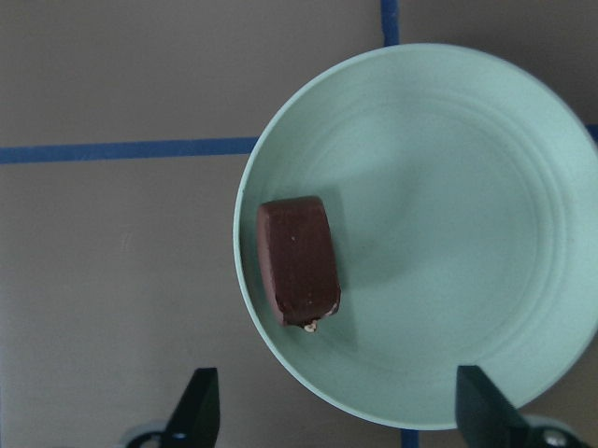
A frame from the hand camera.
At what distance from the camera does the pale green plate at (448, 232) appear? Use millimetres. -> 247 millimetres.
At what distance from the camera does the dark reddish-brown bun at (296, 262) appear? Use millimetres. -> 211 millimetres.
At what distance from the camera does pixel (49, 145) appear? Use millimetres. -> 257 millimetres.
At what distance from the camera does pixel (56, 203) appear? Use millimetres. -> 256 millimetres.
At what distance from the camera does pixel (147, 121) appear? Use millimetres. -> 256 millimetres.
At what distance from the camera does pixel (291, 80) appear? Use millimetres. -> 254 millimetres.
